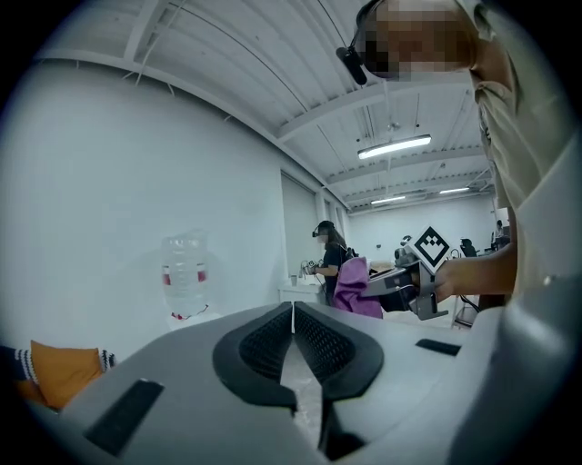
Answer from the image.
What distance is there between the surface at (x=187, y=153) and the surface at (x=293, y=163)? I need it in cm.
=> 212.1 cm
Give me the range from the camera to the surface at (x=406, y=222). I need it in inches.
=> 162.4 in
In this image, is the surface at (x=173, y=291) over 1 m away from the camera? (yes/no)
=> no
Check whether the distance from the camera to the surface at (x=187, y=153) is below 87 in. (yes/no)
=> yes
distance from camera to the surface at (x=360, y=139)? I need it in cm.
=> 220.0 cm
